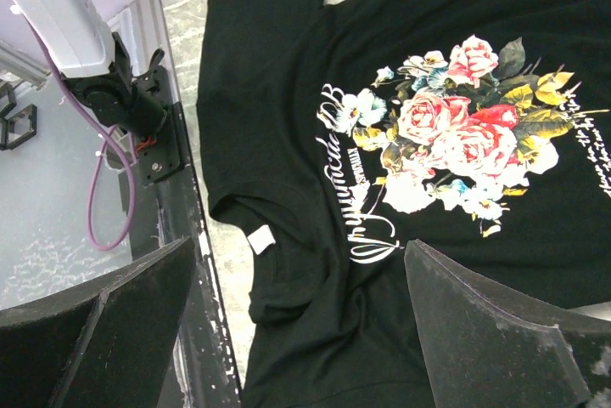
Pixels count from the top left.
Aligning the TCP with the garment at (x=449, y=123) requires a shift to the right.
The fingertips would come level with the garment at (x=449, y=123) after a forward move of 232 millimeters.
